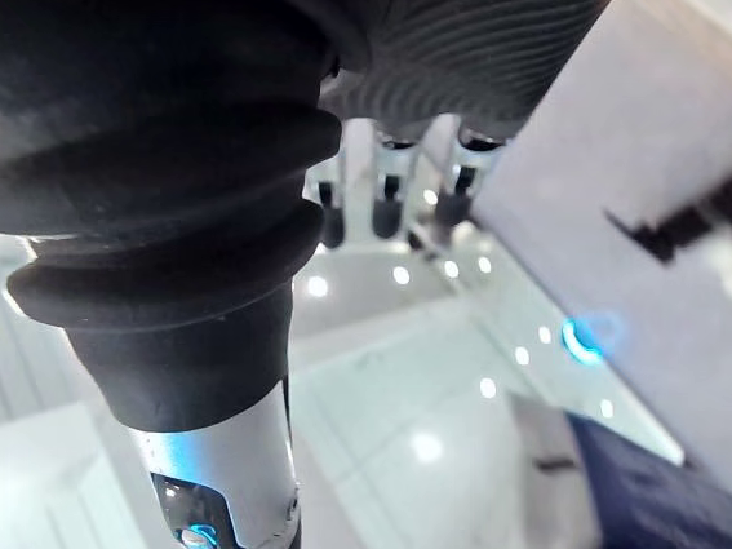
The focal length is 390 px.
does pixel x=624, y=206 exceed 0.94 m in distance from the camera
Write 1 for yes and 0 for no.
0
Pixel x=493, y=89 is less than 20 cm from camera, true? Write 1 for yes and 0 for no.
1
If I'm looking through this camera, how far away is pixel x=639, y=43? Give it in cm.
45.6 cm
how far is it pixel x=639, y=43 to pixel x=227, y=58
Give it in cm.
57.7 cm
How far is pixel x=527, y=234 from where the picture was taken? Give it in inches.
23.8 in
